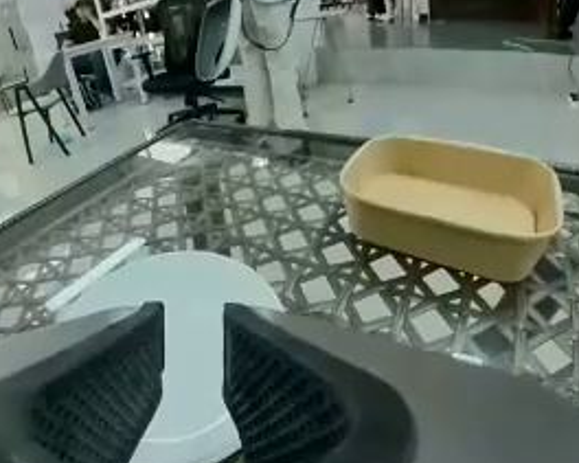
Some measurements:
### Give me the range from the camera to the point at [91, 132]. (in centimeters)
235.7 centimeters

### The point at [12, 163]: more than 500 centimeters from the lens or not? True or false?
false

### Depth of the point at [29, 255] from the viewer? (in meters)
0.296 meters

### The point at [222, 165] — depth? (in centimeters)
42.7 centimeters

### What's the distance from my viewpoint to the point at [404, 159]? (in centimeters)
33.1 centimeters

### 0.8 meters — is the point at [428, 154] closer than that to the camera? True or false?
true

